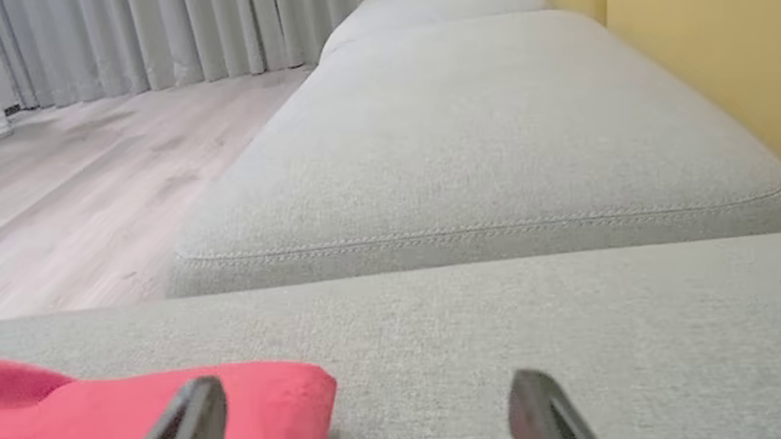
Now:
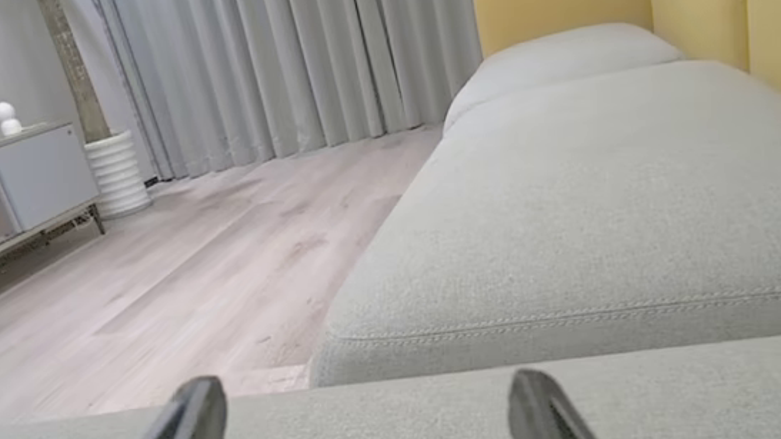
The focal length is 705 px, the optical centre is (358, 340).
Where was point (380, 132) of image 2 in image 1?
[261, 69]
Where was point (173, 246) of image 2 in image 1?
[35, 178]
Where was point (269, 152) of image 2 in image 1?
[142, 84]
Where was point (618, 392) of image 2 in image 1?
[426, 294]
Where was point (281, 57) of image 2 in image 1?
out of view
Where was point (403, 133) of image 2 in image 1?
[284, 72]
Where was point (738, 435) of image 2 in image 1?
[519, 326]
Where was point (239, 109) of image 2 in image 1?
[110, 35]
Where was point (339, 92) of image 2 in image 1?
[217, 24]
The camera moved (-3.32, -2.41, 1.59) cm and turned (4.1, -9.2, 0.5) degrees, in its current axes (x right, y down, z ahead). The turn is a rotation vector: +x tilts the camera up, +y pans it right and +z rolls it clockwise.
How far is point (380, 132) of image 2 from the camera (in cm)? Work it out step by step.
Same point in image 1: (261, 69)
Lens distortion: small
With the camera's turn undone = (261, 69) rotated by (-4.1, 9.2, -0.5) degrees = (374, 128)
Disparity in x = 374 - 380 = -6 px, too small to triangulate
Estimated depth ≈ 360.0 cm
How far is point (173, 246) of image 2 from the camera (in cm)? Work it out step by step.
Same point in image 1: (35, 178)
Lens distortion: small
With the camera's turn undone = (35, 178) rotated by (-4.1, 9.2, -0.5) degrees = (166, 240)
Disparity in x = 166 - 173 = -7 px, too small to triangulate
Estimated depth ≈ 252.1 cm
